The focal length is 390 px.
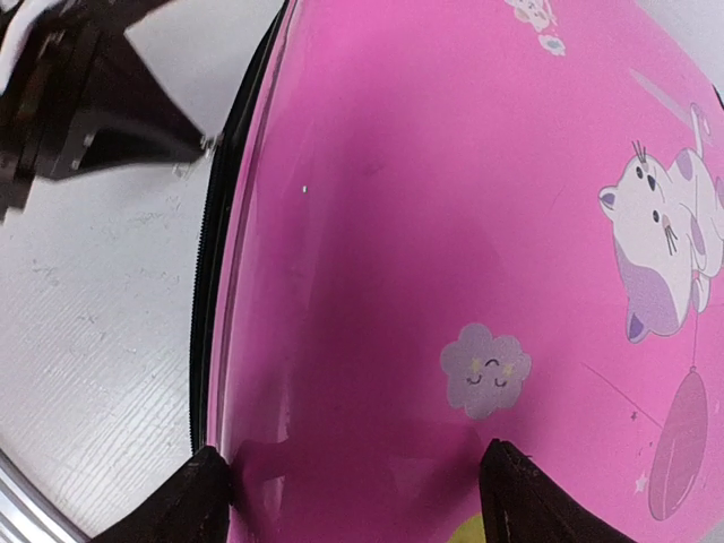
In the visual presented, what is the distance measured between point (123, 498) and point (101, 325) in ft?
0.46

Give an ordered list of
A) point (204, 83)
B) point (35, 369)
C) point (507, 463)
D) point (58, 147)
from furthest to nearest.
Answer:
1. point (204, 83)
2. point (35, 369)
3. point (58, 147)
4. point (507, 463)

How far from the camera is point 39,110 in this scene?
90mm

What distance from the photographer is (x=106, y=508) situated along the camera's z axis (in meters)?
0.23

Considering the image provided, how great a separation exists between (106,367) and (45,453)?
0.10 metres

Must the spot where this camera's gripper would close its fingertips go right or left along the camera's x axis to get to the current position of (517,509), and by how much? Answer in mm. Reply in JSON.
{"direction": "right", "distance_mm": 37}

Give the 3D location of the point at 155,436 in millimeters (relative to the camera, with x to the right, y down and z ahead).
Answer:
(-151, 124, 252)

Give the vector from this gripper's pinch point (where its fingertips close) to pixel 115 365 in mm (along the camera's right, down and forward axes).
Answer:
(-179, 18, 155)

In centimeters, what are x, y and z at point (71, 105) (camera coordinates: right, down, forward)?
(-9.9, -5.9, 10.3)

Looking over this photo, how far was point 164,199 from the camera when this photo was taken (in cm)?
27.3

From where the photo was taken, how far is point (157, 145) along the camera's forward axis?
0.16m

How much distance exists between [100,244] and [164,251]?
5.4 cm

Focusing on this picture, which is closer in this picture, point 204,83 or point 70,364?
point 70,364

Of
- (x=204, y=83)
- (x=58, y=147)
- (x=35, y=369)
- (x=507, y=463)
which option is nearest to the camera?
(x=507, y=463)

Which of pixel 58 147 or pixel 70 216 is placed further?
pixel 70 216

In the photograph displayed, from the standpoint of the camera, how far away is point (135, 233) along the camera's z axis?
0.26 metres

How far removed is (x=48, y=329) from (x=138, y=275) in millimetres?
89

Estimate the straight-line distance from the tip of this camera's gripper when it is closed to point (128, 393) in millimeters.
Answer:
234

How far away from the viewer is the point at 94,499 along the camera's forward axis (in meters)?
0.23

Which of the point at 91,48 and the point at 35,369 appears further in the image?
the point at 35,369

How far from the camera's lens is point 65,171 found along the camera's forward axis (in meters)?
0.14

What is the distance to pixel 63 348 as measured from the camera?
235 millimetres

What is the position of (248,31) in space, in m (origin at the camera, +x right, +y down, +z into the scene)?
(-0.099, -0.226, 0.308)

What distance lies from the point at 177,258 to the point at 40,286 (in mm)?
118

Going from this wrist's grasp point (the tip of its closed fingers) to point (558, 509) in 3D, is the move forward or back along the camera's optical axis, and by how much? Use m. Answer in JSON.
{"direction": "back", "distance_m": 0.034}

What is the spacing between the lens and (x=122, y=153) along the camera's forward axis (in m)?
0.16
